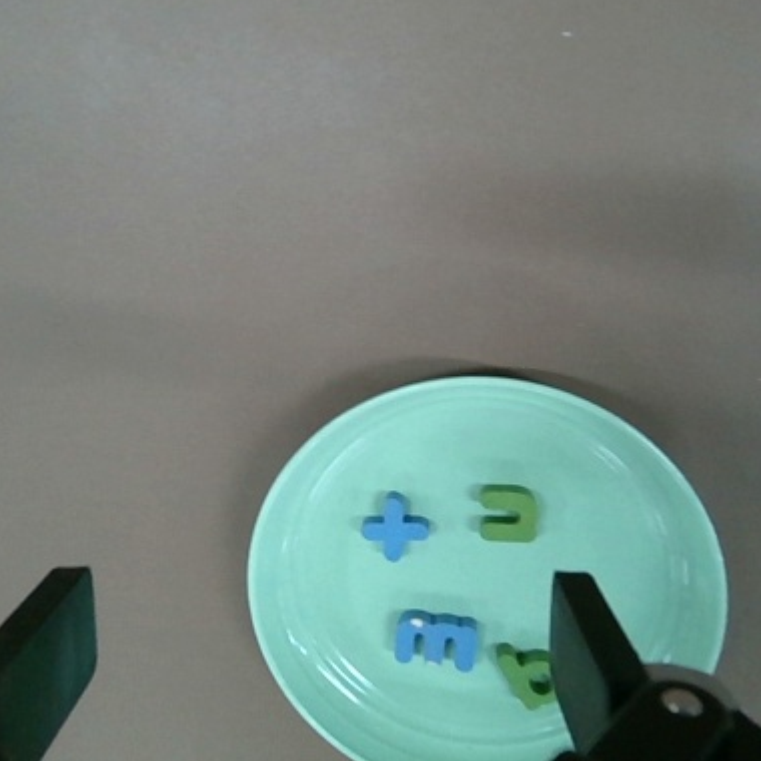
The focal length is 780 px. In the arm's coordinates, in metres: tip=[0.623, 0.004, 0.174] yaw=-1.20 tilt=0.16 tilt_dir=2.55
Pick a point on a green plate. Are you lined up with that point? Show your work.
Green plate: pixel (429, 723)
Going straight down, the gripper lands at: (395, 403)
Error right in the picture ≈ 0.011 m
Error up in the picture ≈ -0.162 m
Picture right, in the arm's axes = (cos(yaw), sin(yaw)) = (cos(-1.20), sin(-1.20)) = (0.362, -0.932)
Picture up, in the arm's axes = (-sin(yaw), cos(yaw)) = (0.932, 0.362)
Move = error right × picture right + error up × picture up = 0.011 × (0.362, -0.932) + (-0.162) × (0.932, 0.362) = (-0.147, -0.069) m
New position = tip + move = (0.623, 0.004) + (-0.147, -0.069) = (0.476, -0.065) m
Length of the move = √((-0.147)² + (-0.069)²) = 0.162 m
Lined up (within 0.02 m)? 0.162 ≥ 0.02, so no
